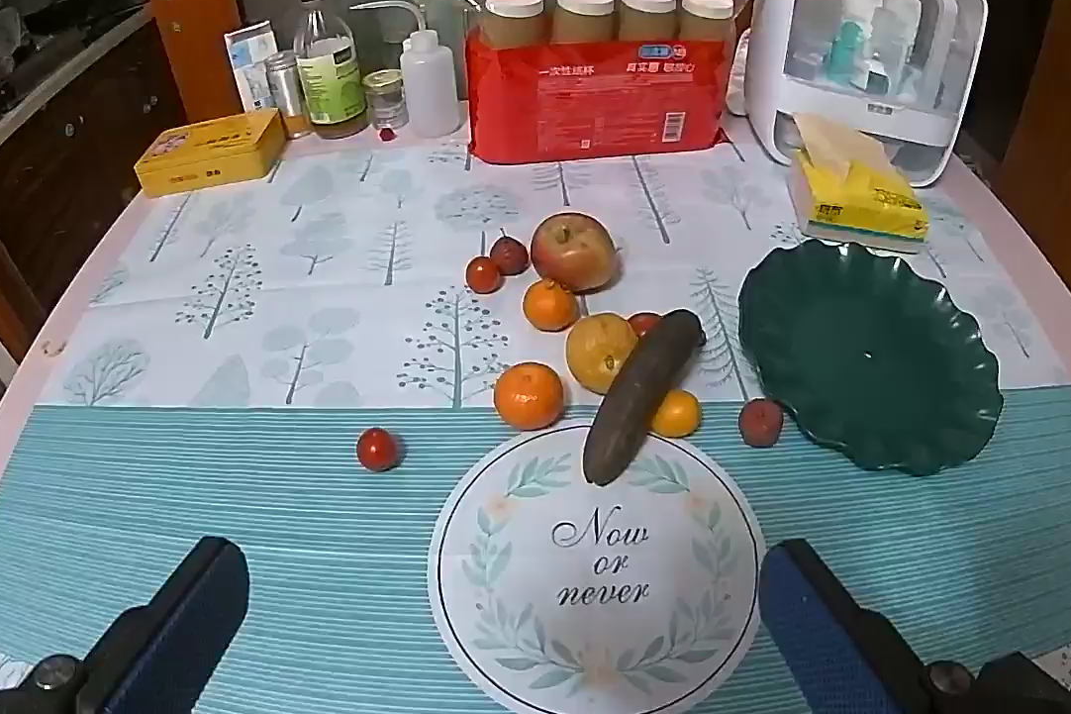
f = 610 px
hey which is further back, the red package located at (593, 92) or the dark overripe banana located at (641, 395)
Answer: The red package lies farther out.
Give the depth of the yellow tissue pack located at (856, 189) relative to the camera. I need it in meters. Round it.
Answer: Looks like 0.49 meters.
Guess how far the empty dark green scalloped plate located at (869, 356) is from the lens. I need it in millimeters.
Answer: That's 426 millimeters.
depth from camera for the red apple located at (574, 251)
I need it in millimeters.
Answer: 457 millimeters, roughly.
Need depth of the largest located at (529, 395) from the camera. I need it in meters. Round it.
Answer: Somewhere near 0.39 meters.
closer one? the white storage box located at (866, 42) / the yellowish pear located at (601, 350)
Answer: The nearer one is the yellowish pear.
